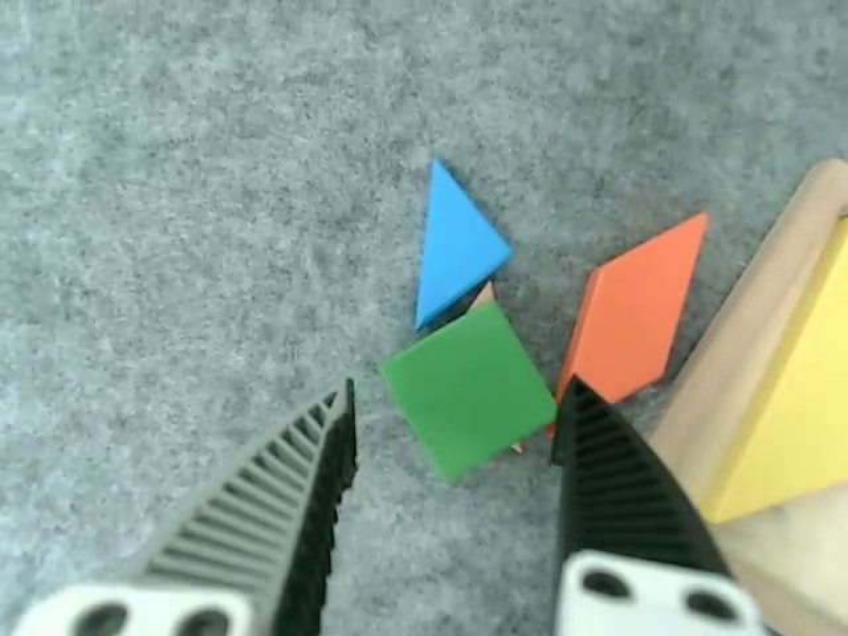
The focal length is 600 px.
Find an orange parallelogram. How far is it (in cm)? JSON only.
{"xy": [635, 312], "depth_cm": 15.0}
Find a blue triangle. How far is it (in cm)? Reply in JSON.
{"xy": [457, 253], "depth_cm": 14.8}
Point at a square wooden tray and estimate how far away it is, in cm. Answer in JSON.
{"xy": [742, 345], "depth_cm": 15.7}
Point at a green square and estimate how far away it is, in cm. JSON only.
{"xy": [467, 387], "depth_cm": 14.1}
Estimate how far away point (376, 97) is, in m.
0.156
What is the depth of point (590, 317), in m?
0.151
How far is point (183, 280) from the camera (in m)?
0.153
